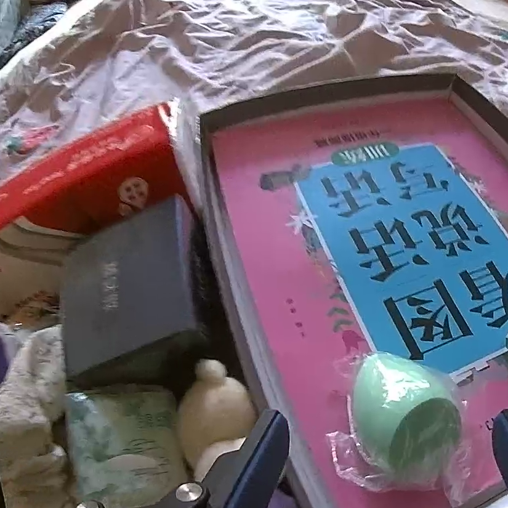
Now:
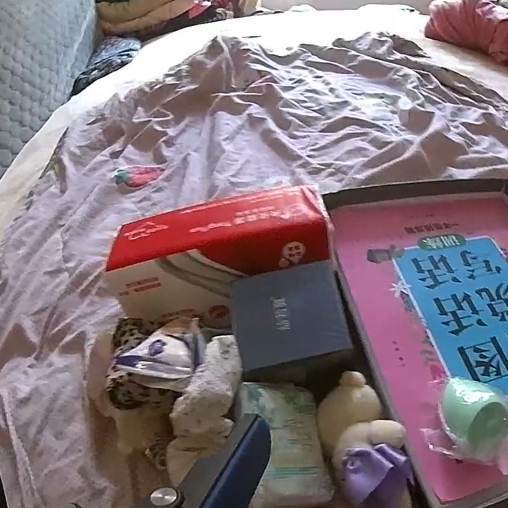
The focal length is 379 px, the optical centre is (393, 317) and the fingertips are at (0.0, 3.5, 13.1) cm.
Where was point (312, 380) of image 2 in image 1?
[169, 372]
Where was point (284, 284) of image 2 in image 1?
[121, 240]
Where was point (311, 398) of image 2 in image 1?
[167, 401]
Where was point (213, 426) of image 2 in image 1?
[28, 466]
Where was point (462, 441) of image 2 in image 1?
[380, 464]
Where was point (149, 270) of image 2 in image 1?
out of view
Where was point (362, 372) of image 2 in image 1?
[223, 360]
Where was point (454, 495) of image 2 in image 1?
out of view
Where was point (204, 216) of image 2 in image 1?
[42, 170]
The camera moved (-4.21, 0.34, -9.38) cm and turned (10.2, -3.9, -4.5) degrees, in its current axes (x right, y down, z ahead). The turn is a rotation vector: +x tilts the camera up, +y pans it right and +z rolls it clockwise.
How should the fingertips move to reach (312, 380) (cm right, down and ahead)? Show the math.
In image 1: (169, 372)
Lens distortion: too large to triangulate
Estimated depth ≈ 23.6 cm
Right of the camera ≈ -5.2 cm
Down from the camera ≈ 4.0 cm
From the fingertips = (right, down, depth) - fingertips = (-5.2, 4.0, 23.6) - (0.0, 3.5, 13.1) = (-5.2, 0.5, 10.5) cm
Between the fingers? no
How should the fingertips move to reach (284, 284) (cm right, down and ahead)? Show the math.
In image 1: (121, 240)
Lens distortion: too large to triangulate
Estimated depth ≈ 24.8 cm
Right of the camera ≈ -7.4 cm
Down from the camera ≈ -2.3 cm
From the fingertips = (right, down, depth) - fingertips = (-7.4, -2.3, 24.8) - (0.0, 3.5, 13.1) = (-7.4, -5.8, 11.7) cm
Between the fingers? no
